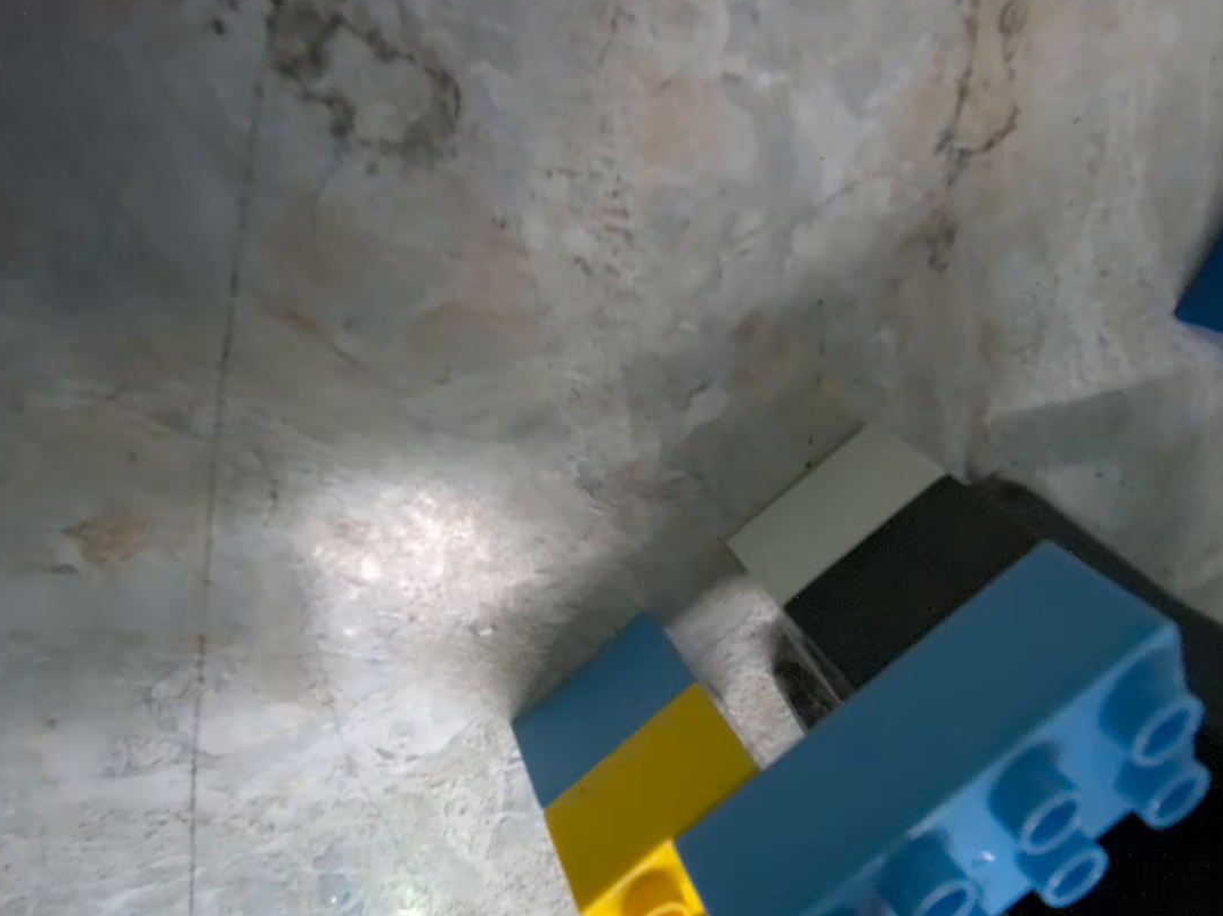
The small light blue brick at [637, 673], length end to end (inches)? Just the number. 1.2
